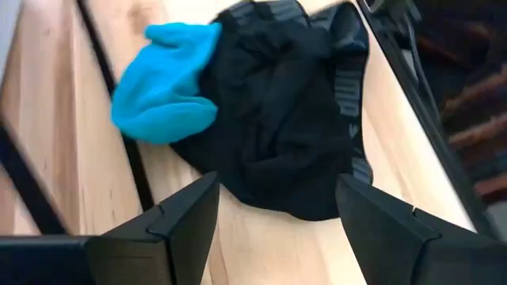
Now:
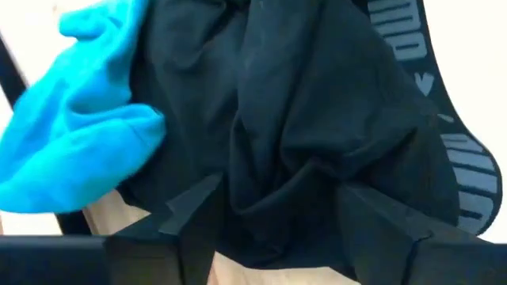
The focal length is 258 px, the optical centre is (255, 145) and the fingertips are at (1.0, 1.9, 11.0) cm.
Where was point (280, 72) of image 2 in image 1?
[284, 104]
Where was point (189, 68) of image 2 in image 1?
[238, 87]
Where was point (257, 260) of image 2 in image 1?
[245, 197]
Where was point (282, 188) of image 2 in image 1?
[272, 159]
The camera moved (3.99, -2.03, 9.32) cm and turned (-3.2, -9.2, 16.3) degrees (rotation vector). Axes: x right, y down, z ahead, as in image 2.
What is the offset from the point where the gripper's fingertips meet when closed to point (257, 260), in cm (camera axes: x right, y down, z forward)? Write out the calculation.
Match in image 1: (245, 197)
Lens distortion: small
With the camera's turn undone = (245, 197) rotated by (3.2, 9.2, -16.3) degrees = (299, 178)
Parallax in y = 178 - 260 = -82 px
Pixels from centre = 178 - 145 = 33 px
Depth = (focal length * move down - pixels from centre * move ahead) / parallax = (258 * (-2.03) - 33 * 9.32) / (-82) = (-523.74 - 307.56) / (-82) = -831.3 / (-82) = 10.1 cm
Right of the camera = (x - centre x) * depth / focal length = (257 - 255) * 10.1 / 258 = 0.1 cm
Down from the camera = (y - centre y) * depth / focal length = (260 - 145) * 10.1 / 258 = 4.5 cm
From the fingertips = (right, down, depth) - fingertips = (0.1, 4.5, 10.1) - (1.0, 1.9, 11.0) = (-0.9, 2.6, -0.9) cm
Between the fingers? no
